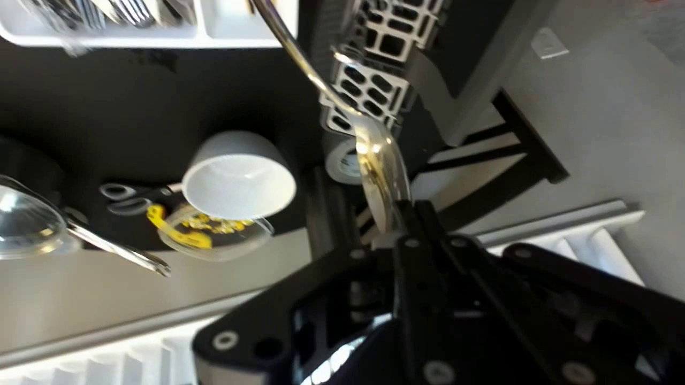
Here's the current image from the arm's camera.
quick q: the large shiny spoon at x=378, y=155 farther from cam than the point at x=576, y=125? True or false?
False
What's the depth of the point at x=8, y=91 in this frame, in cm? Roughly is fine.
That's 48 cm.
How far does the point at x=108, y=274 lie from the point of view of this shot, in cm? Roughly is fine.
Approximately 92 cm.
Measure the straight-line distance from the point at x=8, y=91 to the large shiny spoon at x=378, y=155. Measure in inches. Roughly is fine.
21 in or so.
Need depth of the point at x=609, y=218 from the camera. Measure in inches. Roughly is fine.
Close to 32 in.
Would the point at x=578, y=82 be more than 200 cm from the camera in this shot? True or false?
False
